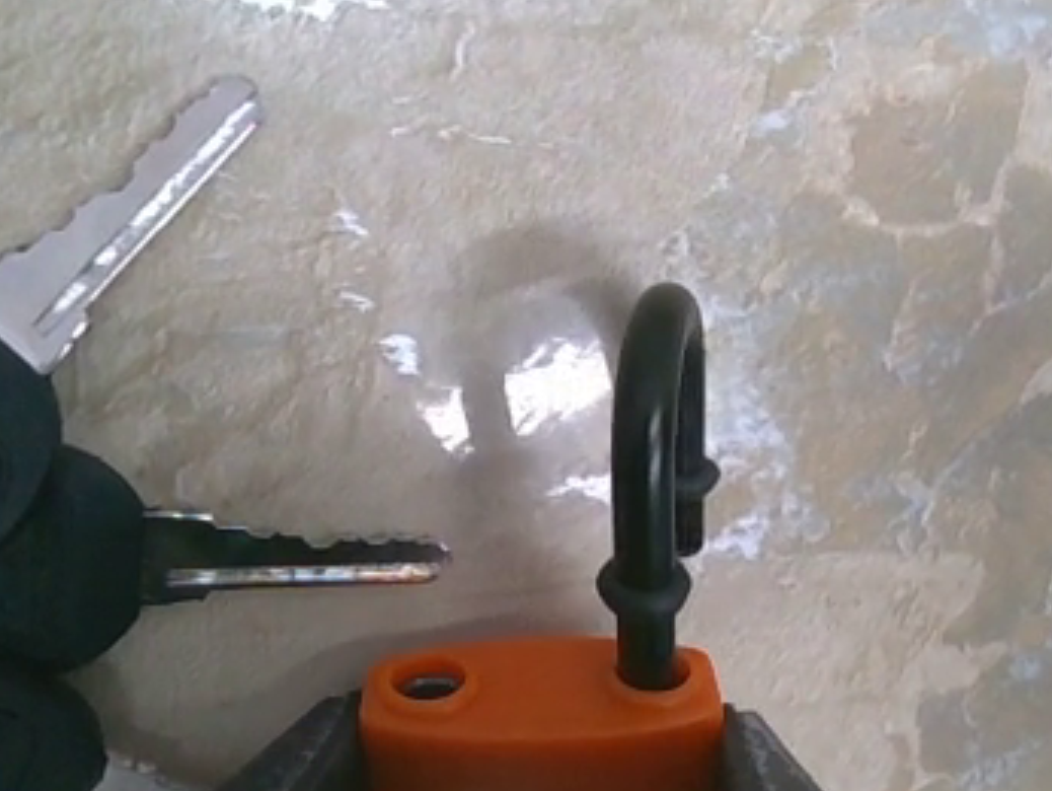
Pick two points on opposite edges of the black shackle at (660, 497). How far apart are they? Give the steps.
True span ≈ 4.5 cm
Edge pixels: (643, 689), (680, 286)
Span in pixels = √((680 - 643)² + (689 - 286)²) = 405 px
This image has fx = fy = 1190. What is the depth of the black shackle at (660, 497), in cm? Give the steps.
Distance from the camera = focal length · true span / span in pixels = 1190 · 4.5 / 405 = 13.2 cm
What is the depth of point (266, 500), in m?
0.14
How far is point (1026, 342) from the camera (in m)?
0.18
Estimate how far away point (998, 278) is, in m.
0.17
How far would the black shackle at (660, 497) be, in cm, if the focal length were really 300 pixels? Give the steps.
Distance from the camera = focal length · true span / span in pixels = 300 · 4.5 / 405 = 3.3 cm
